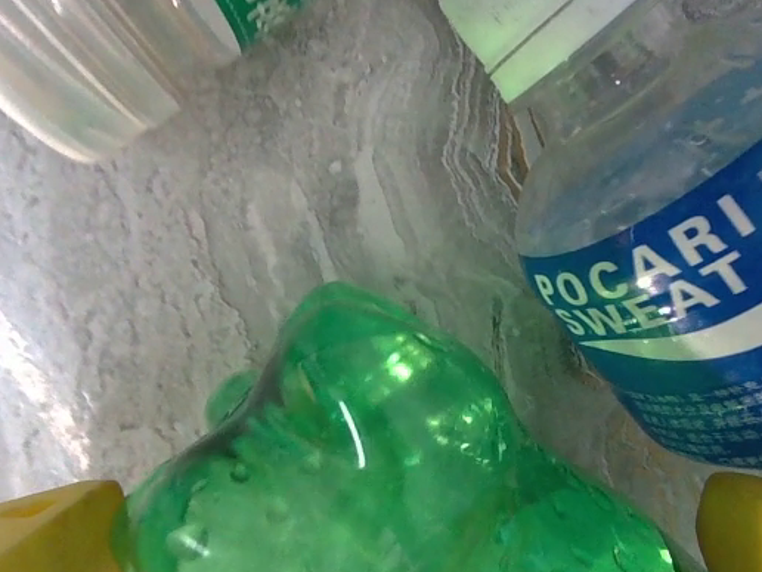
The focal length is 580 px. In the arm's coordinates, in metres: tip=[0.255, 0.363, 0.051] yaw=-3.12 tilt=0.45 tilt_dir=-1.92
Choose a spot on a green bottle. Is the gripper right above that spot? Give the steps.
Green bottle: pixel (366, 497)
Where the gripper would land: (416, 505)
Offset right in the image ≈ -0.009 m
Offset up in the image ≈ 0.007 m
Image right, in the arm's axes = (cos(yaw), sin(yaw)) = (cos(-3.12), sin(-3.12)) = (-1.000, -0.022)
Image up, in the arm's axes = (-sin(yaw), cos(yaw)) = (0.022, -1.000)
Move = offset right × image right + offset up × image up = -0.009 × (-1.000, -0.022) + 0.007 × (0.022, -1.000) = (0.009, -0.007) m
Target = tip + move = (0.255, 0.363) + (0.009, -0.007) = (0.264, 0.356) m
Length of the move = √(0.009² + (-0.007)²) = 0.011 m
Lined up (within 0.02 m)? 0.011 < 0.02, so yes
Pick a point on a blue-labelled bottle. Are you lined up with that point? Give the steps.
Blue-labelled bottle: pixel (697, 235)
Where the gripper would land: (416, 505)
Offset right in the image ≈ 0.033 m
Offset up in the image ≈ 0.042 m
Image right, in the arm's axes = (cos(yaw), sin(yaw)) = (cos(-3.12), sin(-3.12)) = (-1.000, -0.022)
Image up, in the arm's axes = (-sin(yaw), cos(yaw)) = (0.022, -1.000)
Move = offset right × image right + offset up × image up = 0.033 × (-1.000, -0.022) + 0.042 × (0.022, -1.000) = (-0.032, -0.043) m
Target = tip + move = (0.255, 0.363) + (-0.032, -0.043) = (0.223, 0.320) m
Length of the move = √((-0.032)² + (-0.043)²) = 0.054 m
Lined up (within 0.02 m)? 0.054 ≥ 0.02, so no
